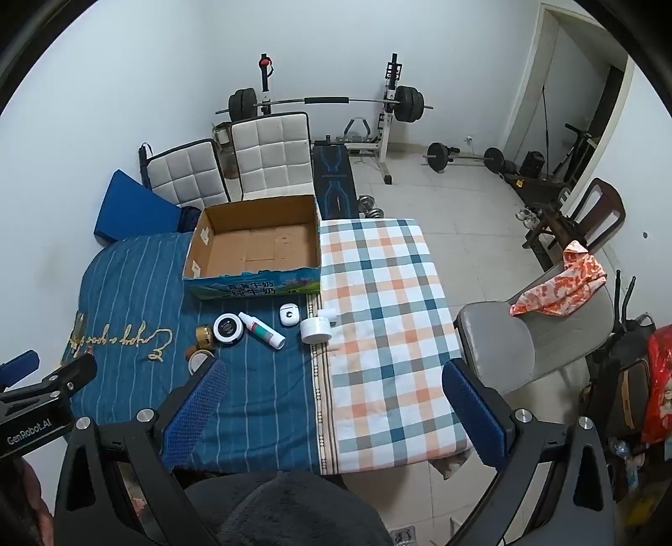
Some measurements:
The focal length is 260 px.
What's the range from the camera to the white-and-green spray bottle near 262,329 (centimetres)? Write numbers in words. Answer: fifty-seven centimetres
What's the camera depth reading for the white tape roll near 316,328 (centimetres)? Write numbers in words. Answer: fifty-four centimetres
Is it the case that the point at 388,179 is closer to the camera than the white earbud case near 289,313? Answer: no
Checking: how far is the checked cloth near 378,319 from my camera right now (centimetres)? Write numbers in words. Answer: sixty-one centimetres
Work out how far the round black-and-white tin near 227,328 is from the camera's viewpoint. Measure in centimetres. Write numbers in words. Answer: fifty-seven centimetres
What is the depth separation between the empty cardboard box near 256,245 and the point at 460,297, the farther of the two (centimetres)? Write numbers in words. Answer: seventy-seven centimetres
